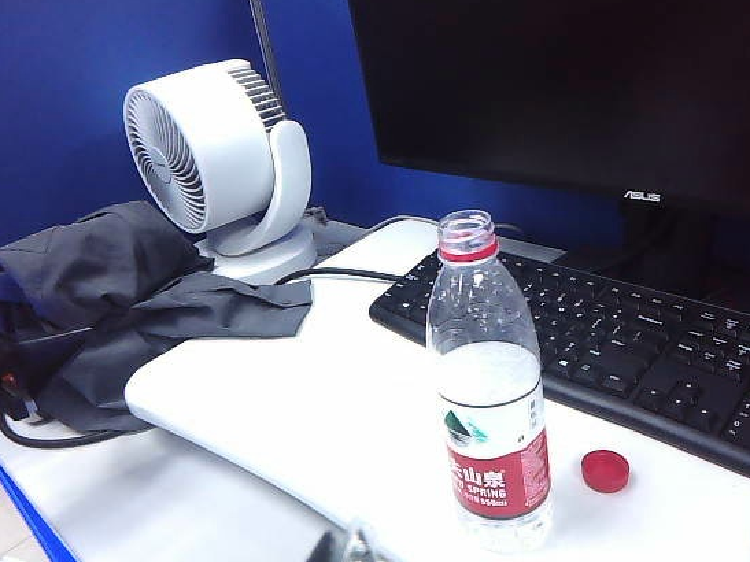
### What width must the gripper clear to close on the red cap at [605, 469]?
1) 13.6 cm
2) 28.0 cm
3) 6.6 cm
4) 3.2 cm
4

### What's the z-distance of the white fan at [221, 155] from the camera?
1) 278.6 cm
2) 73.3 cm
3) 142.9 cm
2

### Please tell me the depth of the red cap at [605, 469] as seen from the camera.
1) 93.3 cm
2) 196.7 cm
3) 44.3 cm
3

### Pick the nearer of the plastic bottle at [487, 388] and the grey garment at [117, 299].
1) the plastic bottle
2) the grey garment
1

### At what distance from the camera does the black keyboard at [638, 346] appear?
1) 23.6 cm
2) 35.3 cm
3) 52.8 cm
3

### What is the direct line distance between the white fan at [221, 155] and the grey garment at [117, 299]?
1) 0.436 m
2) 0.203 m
2

